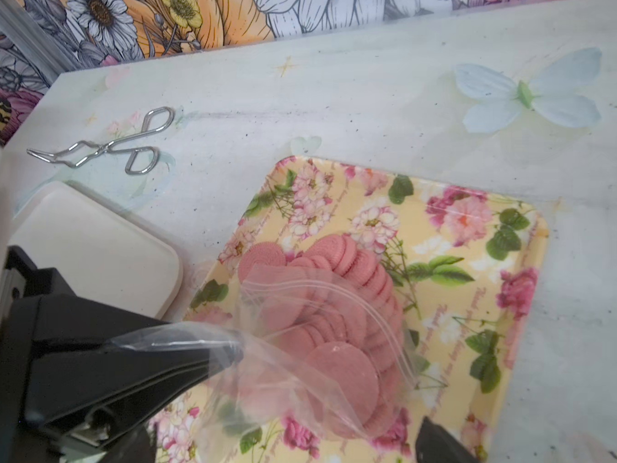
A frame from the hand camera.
[request] How much do the fingers need to go left or right to get in line with the floral tray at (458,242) in cm? Positive means right.
[reply] +12.0
[request] Looking down the gripper's axis, how far ahead of the tips is the floral tray in cm?
[reply] 14.0
[request] How much up-down offset separates the floral tray from the TCP's approach line in the tool frame in cm? Count down as positive.
[reply] -0.3
